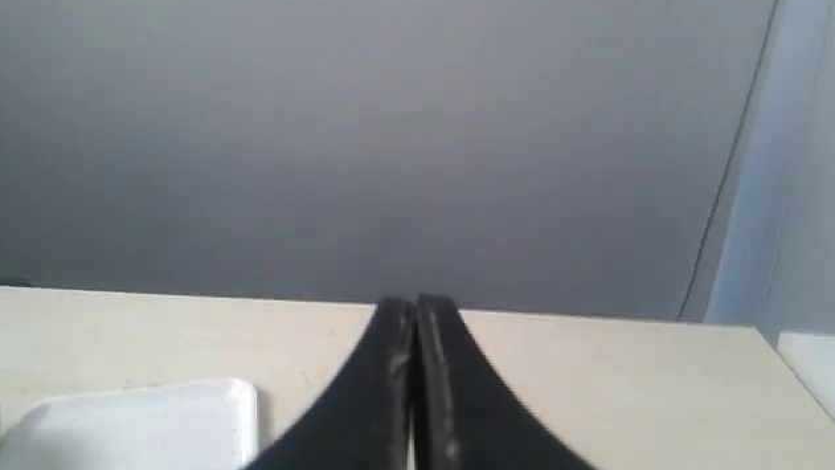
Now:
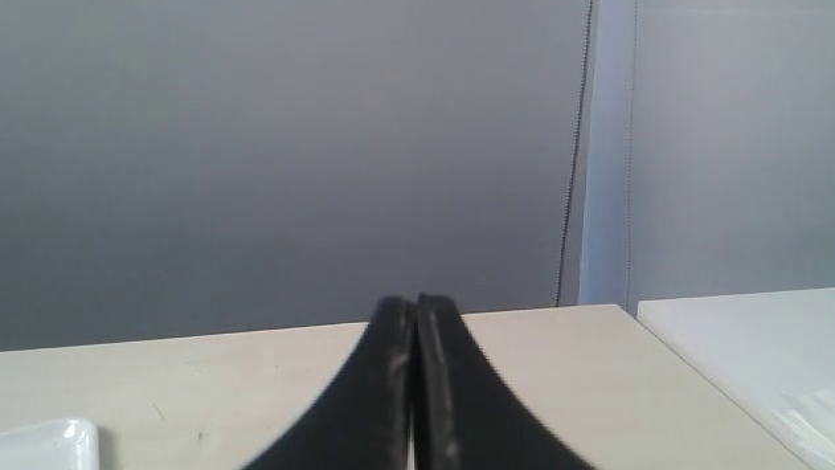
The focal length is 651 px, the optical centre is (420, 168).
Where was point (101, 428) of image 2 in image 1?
[259, 390]
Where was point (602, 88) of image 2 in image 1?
[776, 83]
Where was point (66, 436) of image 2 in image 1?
[231, 395]
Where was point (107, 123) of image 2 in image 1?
[271, 83]
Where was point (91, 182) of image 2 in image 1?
[255, 134]
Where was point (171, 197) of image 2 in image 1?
[322, 154]
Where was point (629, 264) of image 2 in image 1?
[774, 270]
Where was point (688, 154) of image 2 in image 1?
out of view
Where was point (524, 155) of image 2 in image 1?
[675, 146]
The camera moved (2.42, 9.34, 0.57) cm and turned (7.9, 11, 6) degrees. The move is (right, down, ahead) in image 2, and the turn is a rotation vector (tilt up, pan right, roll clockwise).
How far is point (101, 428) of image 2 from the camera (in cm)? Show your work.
Same point in image 1: (259, 390)
Lens distortion: small
Corrected for the turn = (259, 390) rotated by (-7.9, -11, -6) degrees = (136, 541)
Parallax in y = 541 - 428 = 113 px
Pixels from centre = 541 - 168 = 373 px
Depth = (focal length * move down - pixels from centre * move ahead) / parallax = (651 * 9.34 - 373 * 0.57) / 113 = (6080.34 - 212.61) / 113 = 5867.73 / 113 = 51.9 cm
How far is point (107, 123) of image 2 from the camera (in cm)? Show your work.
Same point in image 1: (271, 83)
Lens distortion: small
Corrected for the turn = (271, 83) rotated by (-7.9, -11, -6) degrees = (129, 195)
Parallax in y = 195 - 123 = 72 px
Pixels from centre = 195 - 168 = 27 px
Depth = (focal length * move down - pixels from centre * move ahead) / parallax = (651 * 9.34 - 27 * 0.57) / 72 = (6080.34 - 15.39) / 72 = 6064.95 / 72 = 84.2 cm
